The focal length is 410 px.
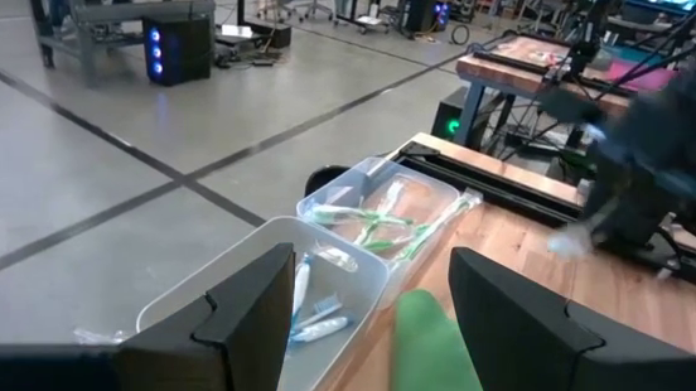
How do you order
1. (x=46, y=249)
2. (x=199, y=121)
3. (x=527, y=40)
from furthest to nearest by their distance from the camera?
(x=199, y=121) → (x=527, y=40) → (x=46, y=249)

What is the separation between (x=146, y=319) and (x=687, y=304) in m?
0.640

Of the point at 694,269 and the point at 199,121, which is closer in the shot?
the point at 694,269

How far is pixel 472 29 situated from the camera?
5.715 metres

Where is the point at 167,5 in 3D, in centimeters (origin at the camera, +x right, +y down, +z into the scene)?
(-140.8, -147.4, 313.2)

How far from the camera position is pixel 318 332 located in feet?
1.303

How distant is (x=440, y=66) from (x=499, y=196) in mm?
4594

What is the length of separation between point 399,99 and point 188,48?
1.853 m

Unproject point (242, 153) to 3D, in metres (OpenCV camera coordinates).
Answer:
(-0.644, -0.257, 2.483)

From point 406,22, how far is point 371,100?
8.230 feet

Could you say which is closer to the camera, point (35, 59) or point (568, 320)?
point (568, 320)

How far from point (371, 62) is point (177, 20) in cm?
228.5

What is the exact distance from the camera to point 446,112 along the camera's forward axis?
2.243 meters

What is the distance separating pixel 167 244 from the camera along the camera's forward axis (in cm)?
170.8

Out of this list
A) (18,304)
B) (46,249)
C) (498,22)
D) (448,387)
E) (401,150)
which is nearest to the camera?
(448,387)

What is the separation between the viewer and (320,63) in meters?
4.428

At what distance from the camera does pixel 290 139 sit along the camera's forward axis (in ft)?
9.012

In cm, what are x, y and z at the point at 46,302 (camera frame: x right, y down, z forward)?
(-104.6, 36.9, 136.9)

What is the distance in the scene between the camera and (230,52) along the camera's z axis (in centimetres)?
393.2

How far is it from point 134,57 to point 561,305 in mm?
4338

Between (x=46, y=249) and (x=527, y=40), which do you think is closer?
(x=46, y=249)

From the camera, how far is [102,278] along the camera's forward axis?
1.501 meters

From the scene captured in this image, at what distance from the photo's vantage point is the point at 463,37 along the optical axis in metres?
5.767
